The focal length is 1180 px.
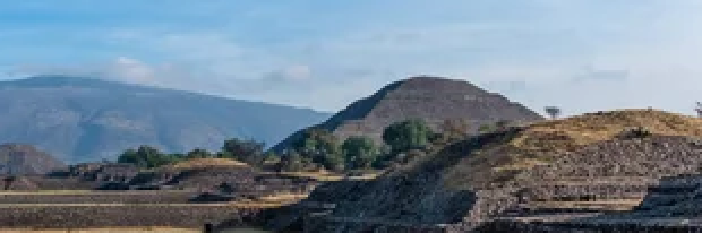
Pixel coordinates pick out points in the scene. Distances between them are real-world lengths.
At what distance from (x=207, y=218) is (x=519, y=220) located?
2865cm

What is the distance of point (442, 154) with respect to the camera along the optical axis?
57.0 m

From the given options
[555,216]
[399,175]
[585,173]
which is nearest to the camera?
[555,216]

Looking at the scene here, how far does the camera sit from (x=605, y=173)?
49.0 m

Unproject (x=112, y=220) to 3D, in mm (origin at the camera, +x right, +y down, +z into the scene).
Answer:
(-12723, 5543, 62118)

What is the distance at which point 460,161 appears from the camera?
2122 inches

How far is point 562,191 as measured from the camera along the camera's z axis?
44.2m

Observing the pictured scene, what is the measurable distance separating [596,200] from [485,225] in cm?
657

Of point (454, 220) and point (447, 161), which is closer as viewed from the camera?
point (454, 220)

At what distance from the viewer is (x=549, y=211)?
1587 inches

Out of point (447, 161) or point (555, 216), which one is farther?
point (447, 161)

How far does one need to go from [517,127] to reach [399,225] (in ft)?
49.9

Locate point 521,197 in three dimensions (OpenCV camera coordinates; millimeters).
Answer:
(6311, 3019, 43687)

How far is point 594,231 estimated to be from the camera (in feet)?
107

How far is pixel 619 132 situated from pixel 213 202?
27.3 meters

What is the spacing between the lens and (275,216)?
206 ft

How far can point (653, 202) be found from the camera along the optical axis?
37.9 meters

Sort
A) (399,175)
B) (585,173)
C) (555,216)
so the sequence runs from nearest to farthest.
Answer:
(555,216)
(585,173)
(399,175)

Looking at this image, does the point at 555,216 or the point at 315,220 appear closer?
the point at 555,216

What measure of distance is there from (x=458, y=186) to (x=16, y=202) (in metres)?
36.8

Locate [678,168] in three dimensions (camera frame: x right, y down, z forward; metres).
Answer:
(13.65, 2.19, 49.65)

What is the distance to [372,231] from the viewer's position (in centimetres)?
4597

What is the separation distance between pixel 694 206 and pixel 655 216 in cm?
148
